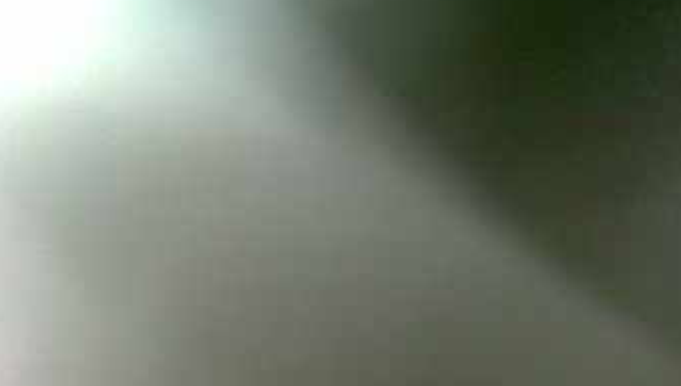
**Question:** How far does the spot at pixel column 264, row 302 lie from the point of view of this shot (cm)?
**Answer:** 4.9 cm

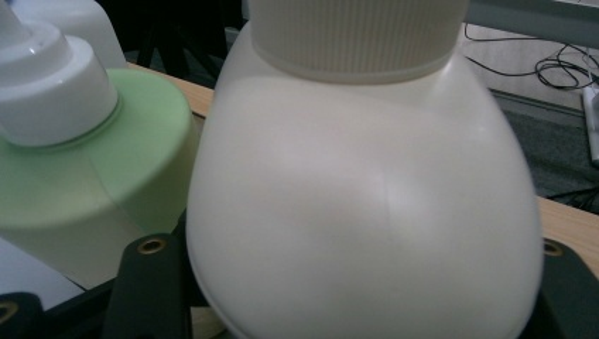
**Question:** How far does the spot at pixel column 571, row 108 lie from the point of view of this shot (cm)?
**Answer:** 134.3 cm

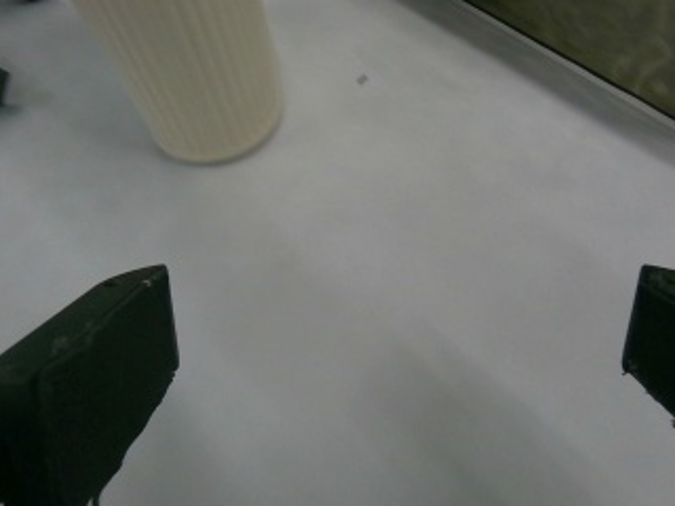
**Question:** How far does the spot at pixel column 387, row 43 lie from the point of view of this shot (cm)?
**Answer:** 21.8 cm

